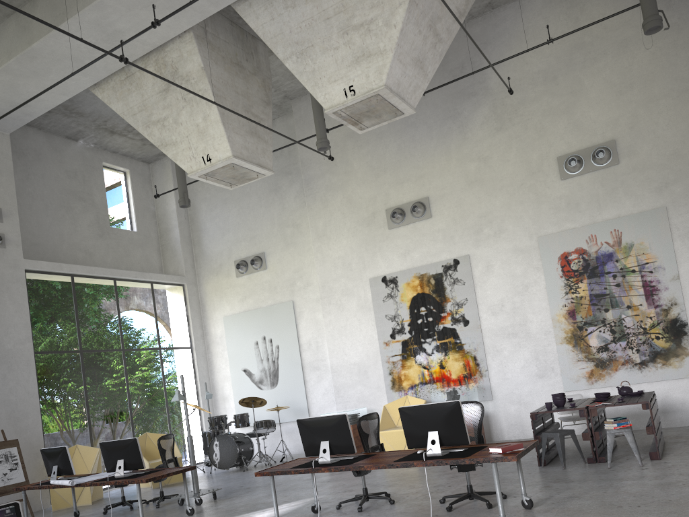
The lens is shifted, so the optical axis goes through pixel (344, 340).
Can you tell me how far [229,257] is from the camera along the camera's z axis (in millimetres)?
16012

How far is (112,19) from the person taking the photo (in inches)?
367

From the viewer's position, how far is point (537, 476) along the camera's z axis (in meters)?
7.91

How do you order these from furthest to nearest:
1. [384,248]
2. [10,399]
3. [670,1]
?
[384,248], [10,399], [670,1]

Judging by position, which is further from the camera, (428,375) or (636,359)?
(428,375)

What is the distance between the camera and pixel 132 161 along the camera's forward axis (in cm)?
1631

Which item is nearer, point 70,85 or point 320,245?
point 70,85

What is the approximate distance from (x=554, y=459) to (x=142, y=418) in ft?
96.0

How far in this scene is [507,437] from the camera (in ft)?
38.9

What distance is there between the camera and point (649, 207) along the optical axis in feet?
34.5

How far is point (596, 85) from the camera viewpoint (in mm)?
10936

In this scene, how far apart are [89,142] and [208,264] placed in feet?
13.9

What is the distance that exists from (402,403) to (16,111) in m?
9.67

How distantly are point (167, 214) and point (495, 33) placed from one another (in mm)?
9629

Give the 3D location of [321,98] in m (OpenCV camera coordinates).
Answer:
(-0.36, -3.86, 9.44)

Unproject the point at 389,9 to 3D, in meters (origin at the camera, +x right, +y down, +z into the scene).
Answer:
(0.66, -4.79, 8.56)

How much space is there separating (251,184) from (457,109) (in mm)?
5884

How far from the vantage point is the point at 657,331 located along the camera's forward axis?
34.4 ft

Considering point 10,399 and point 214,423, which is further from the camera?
point 214,423

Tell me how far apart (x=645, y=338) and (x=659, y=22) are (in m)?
5.24

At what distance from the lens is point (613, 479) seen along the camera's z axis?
7.11 m

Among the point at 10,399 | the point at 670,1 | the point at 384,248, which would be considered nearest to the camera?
the point at 670,1

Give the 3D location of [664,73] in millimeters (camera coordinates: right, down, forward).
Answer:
(5620, -4689, 10382)
